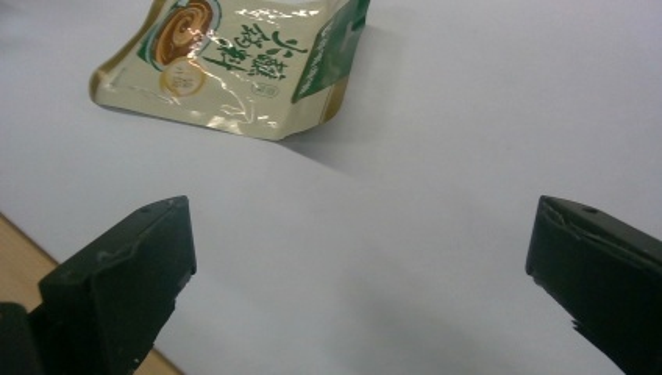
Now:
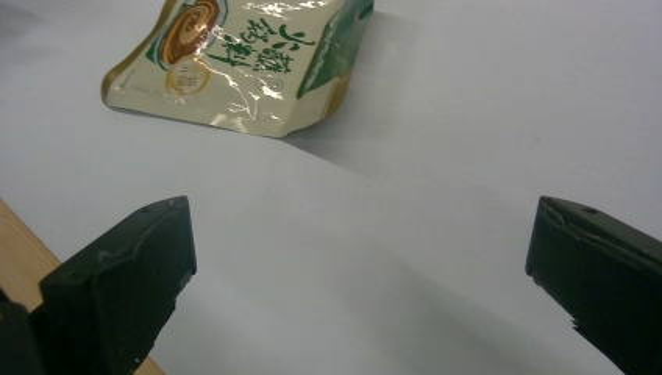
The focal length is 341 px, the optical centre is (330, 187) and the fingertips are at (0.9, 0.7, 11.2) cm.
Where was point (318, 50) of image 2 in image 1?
[311, 57]
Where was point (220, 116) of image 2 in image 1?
[217, 118]
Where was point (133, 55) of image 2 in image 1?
[122, 53]
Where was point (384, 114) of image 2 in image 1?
[374, 121]
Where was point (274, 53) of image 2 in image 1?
[268, 59]
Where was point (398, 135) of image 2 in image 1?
[388, 141]
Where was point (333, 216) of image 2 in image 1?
[330, 216]
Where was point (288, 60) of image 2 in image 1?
[282, 66]
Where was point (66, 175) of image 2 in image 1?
[56, 174]
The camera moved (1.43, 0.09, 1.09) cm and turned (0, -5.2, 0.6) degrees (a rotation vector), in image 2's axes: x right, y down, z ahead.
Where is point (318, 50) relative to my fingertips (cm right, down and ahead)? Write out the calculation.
In image 1: (311, 57)
Lens distortion: small
With the camera's turn undone = (311, 57) rotated by (0, 5.2, -0.6) degrees = (341, 57)
Shift in x = 341 - 318 = 23 px
Pixels from centre = 341 - 330 = 11 px
Depth = (focal length * move right - pixels from centre * move ahead) / shift = (341 * 1.43 - 11 * 1.09) / 23 = (487.63 - 11.99) / 23 = 475.64 / 23 = 20.7 cm
Right of the camera = (x - centre x) * depth / focal length = (318 - 330) * 20.7 / 341 = -0.7 cm
Down from the camera = (y - centre y) * depth / focal length = (50 - 187) * 20.7 / 341 = -8.3 cm
Offset = (right, down, depth) - fingertips = (-0.7, -8.3, 20.7) - (0.9, 0.7, 11.2) = (-1.6, -9.0, 9.5) cm
Would closing now pinch that exact spot? no
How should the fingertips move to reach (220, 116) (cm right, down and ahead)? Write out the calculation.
In image 1: (217, 118)
Lens distortion: small
With the camera's turn undone = (217, 118) rotated by (0, 5.2, -0.6) degrees = (250, 121)
Shift in x = 250 - 220 = 30 px
Pixels from centre = 250 - 330 = -80 px
Depth = (focal length * move right - pixels from centre * move ahead) / shift = (341 * 1.43 - (-80) * 1.09) / 30 = (487.63 - (-87.2)) / 30 = 574.83 / 30 = 19.2 cm
Right of the camera = (x - centre x) * depth / focal length = (220 - 330) * 19.2 / 341 = -6.2 cm
Down from the camera = (y - centre y) * depth / focal length = (116 - 187) * 19.2 / 341 = -4.0 cm
Offset = (right, down, depth) - fingertips = (-6.2, -4.0, 19.2) - (0.9, 0.7, 11.2) = (-7.1, -4.7, 8.0) cm
Would closing now pinch that exact spot? no
